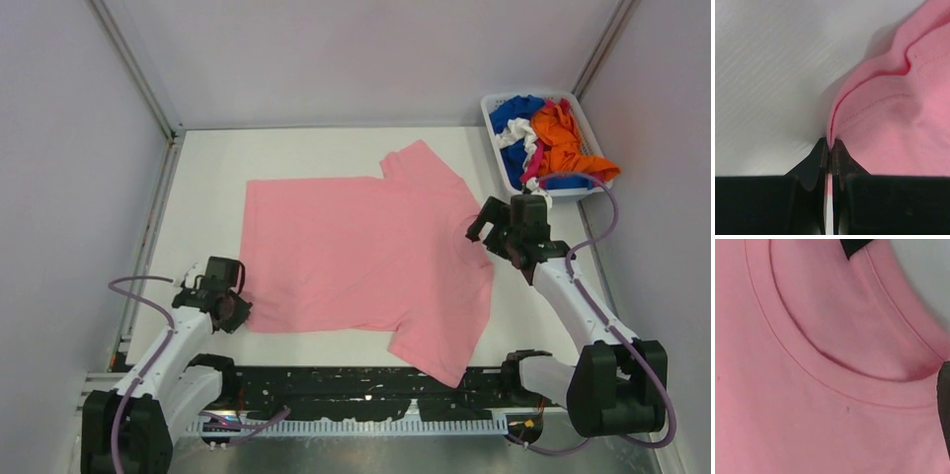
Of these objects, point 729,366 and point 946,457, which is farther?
point 729,366

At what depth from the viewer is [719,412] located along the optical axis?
0.28m

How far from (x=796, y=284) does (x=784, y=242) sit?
2.6 centimetres

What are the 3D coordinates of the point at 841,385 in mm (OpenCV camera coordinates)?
(5, 17, 251)

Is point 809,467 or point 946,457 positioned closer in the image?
point 946,457

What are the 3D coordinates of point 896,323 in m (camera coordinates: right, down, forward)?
(0.035, -0.019, 0.232)

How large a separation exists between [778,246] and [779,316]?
0.04 metres

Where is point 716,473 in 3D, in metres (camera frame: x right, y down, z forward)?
(-0.081, 0.081, 0.297)

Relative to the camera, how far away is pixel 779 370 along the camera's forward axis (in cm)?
26.3

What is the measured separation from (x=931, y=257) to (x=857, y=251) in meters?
0.04

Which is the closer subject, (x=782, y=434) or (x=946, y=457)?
(x=946, y=457)

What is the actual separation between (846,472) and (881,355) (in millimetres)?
77

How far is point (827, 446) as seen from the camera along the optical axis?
26.3 cm

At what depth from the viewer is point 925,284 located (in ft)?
0.73

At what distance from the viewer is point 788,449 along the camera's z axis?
10.73 inches

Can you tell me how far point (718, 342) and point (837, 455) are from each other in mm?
105

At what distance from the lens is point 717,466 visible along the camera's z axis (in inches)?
11.61

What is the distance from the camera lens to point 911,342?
23.2cm

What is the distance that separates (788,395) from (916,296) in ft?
0.33

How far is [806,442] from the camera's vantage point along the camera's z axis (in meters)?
0.27

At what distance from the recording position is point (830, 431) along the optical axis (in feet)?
0.85
